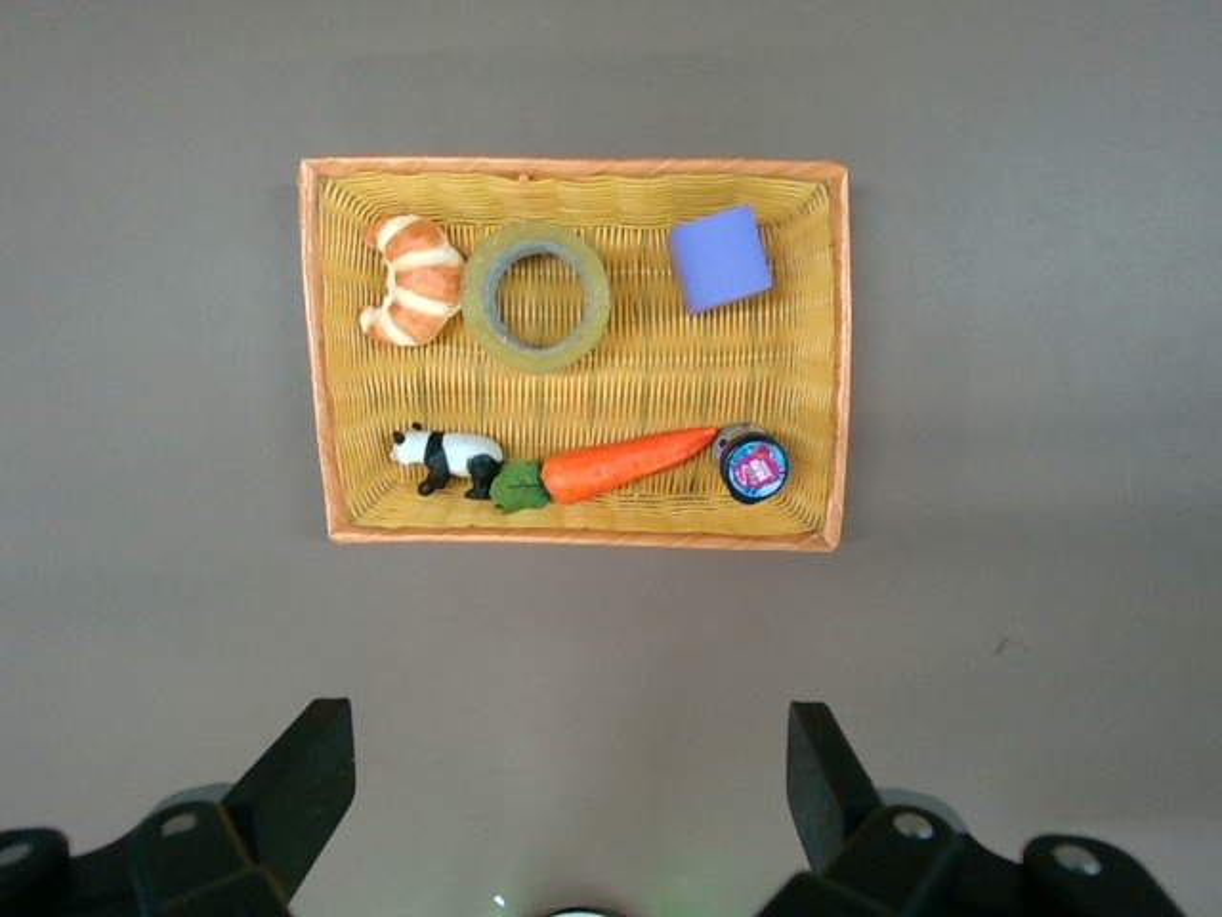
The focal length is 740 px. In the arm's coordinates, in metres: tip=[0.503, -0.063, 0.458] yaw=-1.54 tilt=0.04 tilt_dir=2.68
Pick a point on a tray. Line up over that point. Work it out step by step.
Tray: at (571, 526)
Where the gripper would land: (615, 476)
Offset right in the image ~ -0.034 m
Offset up in the image ~ -0.036 m
Image right, in the arm's axes = (cos(yaw), sin(yaw)) = (cos(-1.54), sin(-1.54)) = (0.031, -1.000)
Image up, in the arm's axes = (-sin(yaw), cos(yaw)) = (1.000, 0.031)
Move = offset right * image right + offset up * image up = -0.034 * (0.031, -1.000) + (-0.036) * (1.000, 0.031) = (-0.037, 0.033) m
Target = tip + move = (0.503, -0.063) + (-0.037, 0.033) = (0.466, -0.030) m
Length of the move = sqrt((-0.037)**2 + 0.033**2) = 0.050 m
Lined up to begin with (within 0.02 m)? 0.050 >= 0.02, so no
